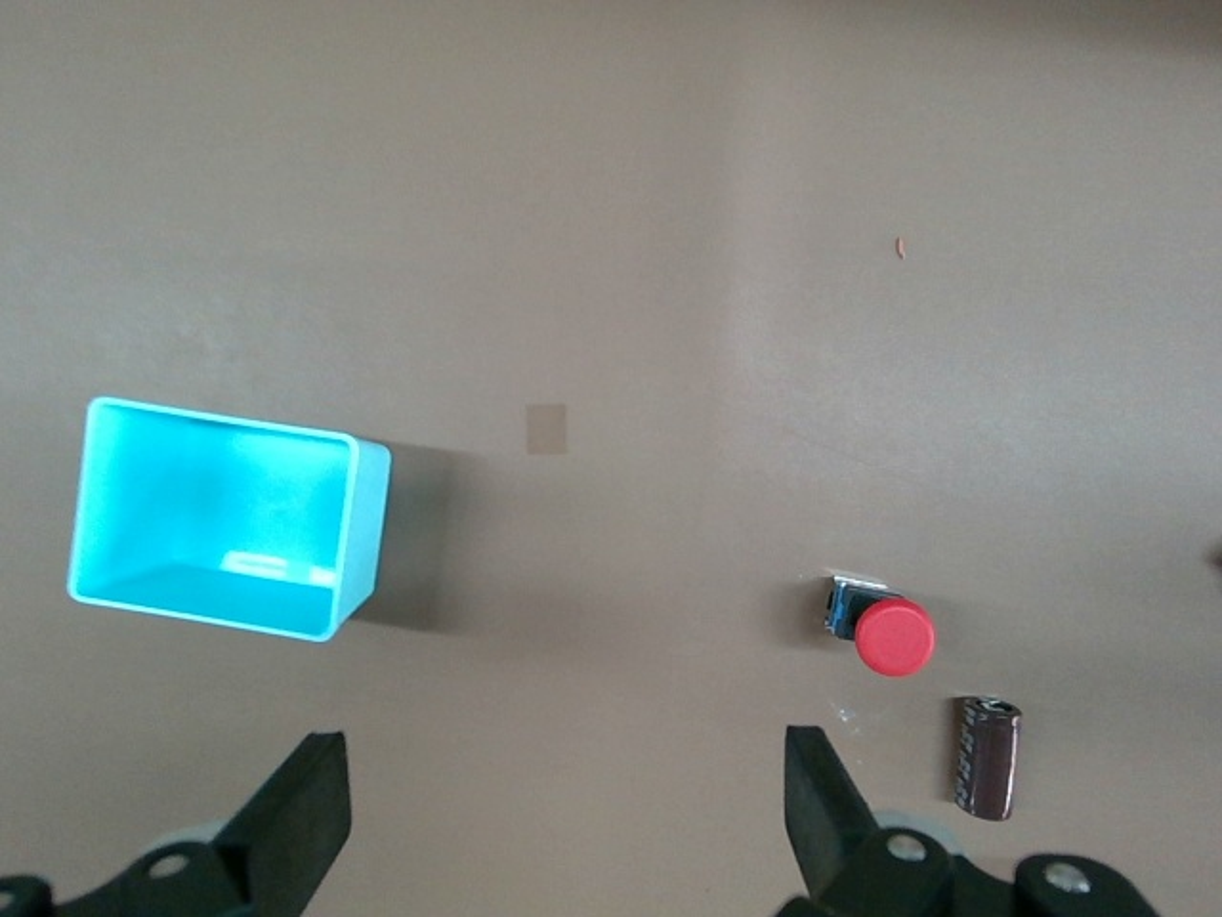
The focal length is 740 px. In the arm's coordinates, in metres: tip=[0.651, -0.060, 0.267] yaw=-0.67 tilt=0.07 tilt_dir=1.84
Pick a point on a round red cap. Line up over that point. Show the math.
Round red cap: at (898, 639)
Where the gripper would land: (627, 549)
Gap right in the picture ≈ 0.135 m
Gap up in the picture ≈ -0.033 m
Picture right, in the arm's axes = (cos(yaw), sin(yaw)) = (cos(-0.67), sin(-0.67)) = (0.784, -0.621)
Picture up, in the arm's axes = (-sin(yaw), cos(yaw)) = (0.621, 0.784)
Move = gap right × picture right + gap up × picture up = 0.135 × (0.784, -0.621) + (-0.033) × (0.621, 0.784) = (0.085, -0.110) m
Goal = tip + move = (0.651, -0.060) + (0.085, -0.110) = (0.736, -0.170) m
Distance to move = √(0.085² + (-0.110)²) = 0.139 m
Lined up before the move (within 0.02 m)? 0.139 ≥ 0.02, so no
